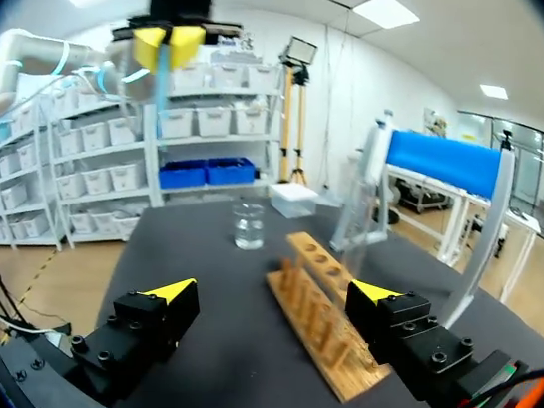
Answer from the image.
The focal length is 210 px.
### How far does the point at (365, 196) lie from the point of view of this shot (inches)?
6.6

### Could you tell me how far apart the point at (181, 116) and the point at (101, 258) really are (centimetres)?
147.3

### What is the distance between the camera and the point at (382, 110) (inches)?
107.5

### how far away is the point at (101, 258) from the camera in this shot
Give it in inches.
55.9

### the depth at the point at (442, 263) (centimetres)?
35.8

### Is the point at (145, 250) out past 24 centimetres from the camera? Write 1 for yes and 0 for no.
1

